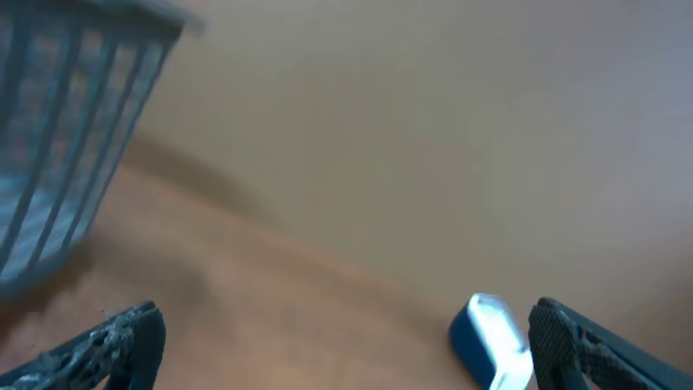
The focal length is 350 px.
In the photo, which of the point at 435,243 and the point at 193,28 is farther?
the point at 435,243

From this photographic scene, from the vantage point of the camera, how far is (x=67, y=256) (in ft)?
1.150

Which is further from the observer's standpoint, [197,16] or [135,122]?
[197,16]

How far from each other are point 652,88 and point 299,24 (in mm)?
576

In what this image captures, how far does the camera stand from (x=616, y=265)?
66.8 cm

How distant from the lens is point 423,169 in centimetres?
60.8

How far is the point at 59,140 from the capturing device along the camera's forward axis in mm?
239

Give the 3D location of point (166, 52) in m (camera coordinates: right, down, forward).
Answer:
(-0.155, -0.125, 0.303)

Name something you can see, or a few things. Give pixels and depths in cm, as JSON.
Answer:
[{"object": "scanner", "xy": [493, 336], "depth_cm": 49.7}]

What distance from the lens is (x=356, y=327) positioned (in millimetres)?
490

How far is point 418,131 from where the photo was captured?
588 mm

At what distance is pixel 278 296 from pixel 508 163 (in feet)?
1.438

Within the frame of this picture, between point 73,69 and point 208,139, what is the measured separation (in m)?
0.381

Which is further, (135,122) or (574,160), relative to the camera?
(574,160)

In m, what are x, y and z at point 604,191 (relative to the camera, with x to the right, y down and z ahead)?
(0.464, -0.009, 0.620)

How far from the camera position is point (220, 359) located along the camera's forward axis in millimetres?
340

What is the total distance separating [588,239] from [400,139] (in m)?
0.409

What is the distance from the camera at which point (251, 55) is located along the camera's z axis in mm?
550
